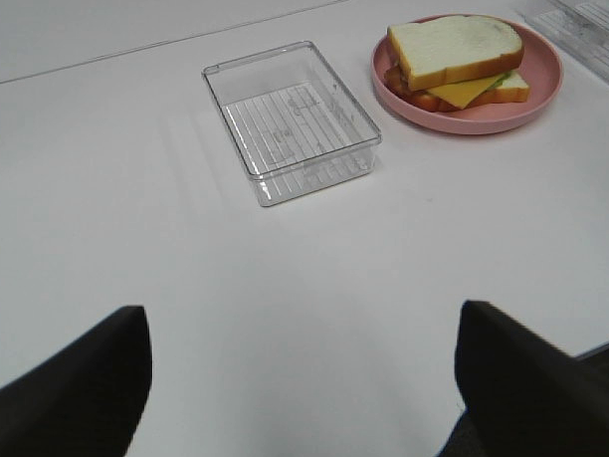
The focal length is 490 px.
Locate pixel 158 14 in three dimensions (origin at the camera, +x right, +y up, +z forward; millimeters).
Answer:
(-217, 319, 724)

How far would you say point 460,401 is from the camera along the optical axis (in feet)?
1.16

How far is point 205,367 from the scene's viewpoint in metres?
0.38

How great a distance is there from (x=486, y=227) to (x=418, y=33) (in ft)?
0.81

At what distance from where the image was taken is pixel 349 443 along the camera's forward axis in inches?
13.34

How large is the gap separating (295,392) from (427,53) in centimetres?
38.0

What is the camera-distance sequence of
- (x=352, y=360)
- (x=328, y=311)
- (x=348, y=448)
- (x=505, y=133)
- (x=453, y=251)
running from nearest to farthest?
(x=348, y=448), (x=352, y=360), (x=328, y=311), (x=453, y=251), (x=505, y=133)

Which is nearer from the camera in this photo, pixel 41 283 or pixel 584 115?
pixel 41 283

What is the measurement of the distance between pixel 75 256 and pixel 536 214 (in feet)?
1.39

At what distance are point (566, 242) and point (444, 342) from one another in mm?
152

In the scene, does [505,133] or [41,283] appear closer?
[41,283]

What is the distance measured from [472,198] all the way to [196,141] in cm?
29.6

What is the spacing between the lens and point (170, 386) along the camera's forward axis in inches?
14.56

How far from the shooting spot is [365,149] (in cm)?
46.6

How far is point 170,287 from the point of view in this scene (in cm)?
42.4

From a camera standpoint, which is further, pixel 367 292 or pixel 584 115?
pixel 584 115

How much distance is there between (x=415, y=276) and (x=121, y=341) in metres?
0.34

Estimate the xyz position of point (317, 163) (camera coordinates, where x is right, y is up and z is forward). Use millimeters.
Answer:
(13, 60, 454)

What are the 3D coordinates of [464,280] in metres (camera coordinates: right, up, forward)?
(0.133, -0.043, 0.414)

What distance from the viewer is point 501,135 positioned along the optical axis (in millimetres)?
521

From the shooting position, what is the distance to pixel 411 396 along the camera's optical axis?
14.03 inches

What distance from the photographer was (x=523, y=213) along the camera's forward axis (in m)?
0.46

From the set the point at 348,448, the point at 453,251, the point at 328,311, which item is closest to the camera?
the point at 348,448
